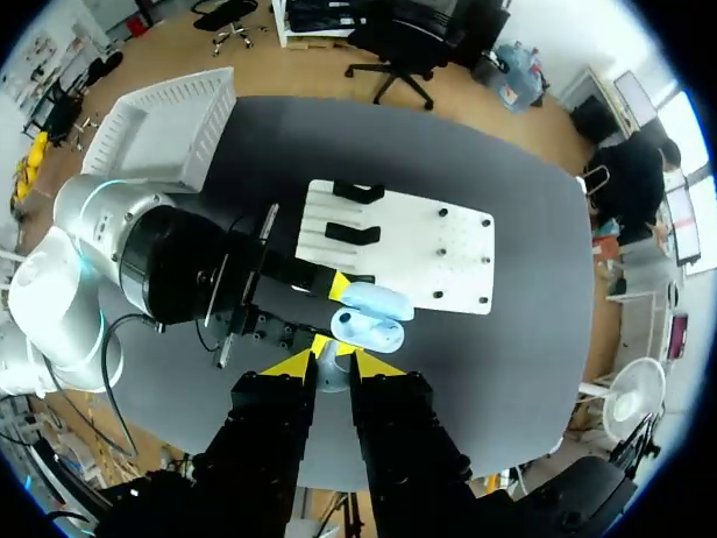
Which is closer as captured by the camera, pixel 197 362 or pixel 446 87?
pixel 197 362

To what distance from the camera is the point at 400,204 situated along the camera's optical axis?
13.63 inches

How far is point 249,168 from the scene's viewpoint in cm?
33.8

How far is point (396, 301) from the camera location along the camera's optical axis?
6.13 inches

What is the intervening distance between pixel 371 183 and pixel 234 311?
0.904 feet

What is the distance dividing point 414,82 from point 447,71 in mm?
565

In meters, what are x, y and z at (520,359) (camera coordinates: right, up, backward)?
(0.290, -0.159, -0.346)

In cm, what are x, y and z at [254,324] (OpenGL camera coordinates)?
(-7.4, -4.0, -16.2)

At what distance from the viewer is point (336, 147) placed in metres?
0.357

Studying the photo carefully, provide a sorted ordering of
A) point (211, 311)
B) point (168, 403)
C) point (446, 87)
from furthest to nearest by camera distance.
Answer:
point (446, 87), point (168, 403), point (211, 311)

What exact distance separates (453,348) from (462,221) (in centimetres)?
19.2

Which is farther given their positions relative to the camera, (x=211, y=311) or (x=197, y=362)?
(x=197, y=362)

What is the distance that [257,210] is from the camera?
1.083ft

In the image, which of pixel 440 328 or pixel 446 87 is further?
pixel 446 87

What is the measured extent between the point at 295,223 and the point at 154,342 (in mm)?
306

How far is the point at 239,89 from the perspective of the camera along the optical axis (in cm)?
116.3

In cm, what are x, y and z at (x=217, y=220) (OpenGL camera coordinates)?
(-21.1, 7.2, -32.1)

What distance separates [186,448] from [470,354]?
506mm

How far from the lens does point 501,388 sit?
336 millimetres

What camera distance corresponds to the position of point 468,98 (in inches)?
52.12

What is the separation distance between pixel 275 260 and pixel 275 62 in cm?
187.9

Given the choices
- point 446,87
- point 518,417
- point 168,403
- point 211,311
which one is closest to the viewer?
point 211,311

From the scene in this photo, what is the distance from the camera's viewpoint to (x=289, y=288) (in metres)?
0.321
